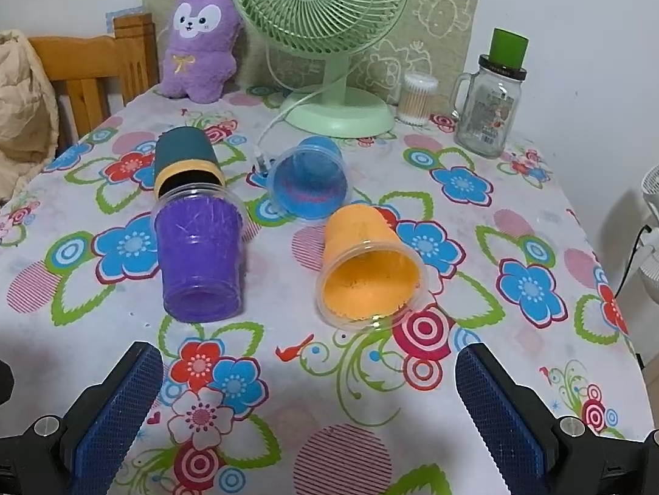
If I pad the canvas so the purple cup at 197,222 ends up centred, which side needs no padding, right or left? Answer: right
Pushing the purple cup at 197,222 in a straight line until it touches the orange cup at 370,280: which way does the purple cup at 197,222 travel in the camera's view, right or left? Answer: right
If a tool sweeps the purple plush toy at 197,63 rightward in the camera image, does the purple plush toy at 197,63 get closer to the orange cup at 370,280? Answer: yes
